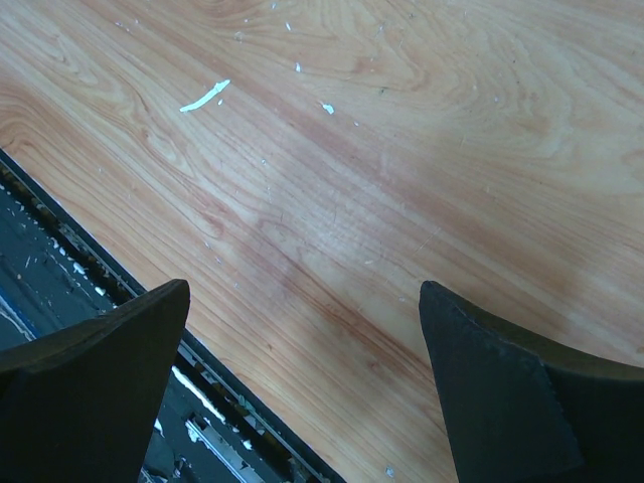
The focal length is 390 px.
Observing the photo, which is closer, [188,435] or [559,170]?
[559,170]

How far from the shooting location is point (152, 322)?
0.117 m

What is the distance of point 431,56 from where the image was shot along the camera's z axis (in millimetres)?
160

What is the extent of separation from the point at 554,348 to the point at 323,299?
0.109 metres

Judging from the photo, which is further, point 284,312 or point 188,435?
point 188,435

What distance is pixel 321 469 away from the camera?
0.616ft

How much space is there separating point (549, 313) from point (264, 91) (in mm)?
158

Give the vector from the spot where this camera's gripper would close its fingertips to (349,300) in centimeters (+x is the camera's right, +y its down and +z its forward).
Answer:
(2.0, 0.8, 2.7)

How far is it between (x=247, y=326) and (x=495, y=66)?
0.160 m

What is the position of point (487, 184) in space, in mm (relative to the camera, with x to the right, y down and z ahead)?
(66, -21, 153)

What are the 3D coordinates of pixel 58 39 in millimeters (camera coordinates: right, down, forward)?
(-168, -129, 249)

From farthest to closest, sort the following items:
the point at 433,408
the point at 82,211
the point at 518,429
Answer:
the point at 82,211
the point at 433,408
the point at 518,429

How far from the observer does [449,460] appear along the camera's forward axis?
160 mm

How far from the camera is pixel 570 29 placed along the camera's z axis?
0.463 ft

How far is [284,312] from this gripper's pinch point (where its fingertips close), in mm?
44

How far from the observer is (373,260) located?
17.1 cm

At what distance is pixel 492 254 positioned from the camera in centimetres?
15.3

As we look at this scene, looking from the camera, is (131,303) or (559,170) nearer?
(131,303)

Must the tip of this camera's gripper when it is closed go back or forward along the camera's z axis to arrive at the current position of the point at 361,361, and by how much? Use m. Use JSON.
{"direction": "forward", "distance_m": 0.025}

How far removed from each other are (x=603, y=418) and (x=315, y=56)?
0.564 feet

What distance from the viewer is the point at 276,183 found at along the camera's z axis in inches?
7.46

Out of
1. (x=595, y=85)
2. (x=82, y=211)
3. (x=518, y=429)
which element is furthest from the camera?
(x=82, y=211)

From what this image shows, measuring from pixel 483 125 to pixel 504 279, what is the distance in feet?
0.200

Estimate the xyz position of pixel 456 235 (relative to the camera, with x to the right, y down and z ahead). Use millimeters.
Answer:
(55, -1, 158)

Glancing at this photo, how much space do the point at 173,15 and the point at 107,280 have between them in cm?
16.0

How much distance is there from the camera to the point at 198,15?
20.6cm

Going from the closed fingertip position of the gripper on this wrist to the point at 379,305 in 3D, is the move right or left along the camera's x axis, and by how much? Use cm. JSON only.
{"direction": "right", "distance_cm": 3.3}
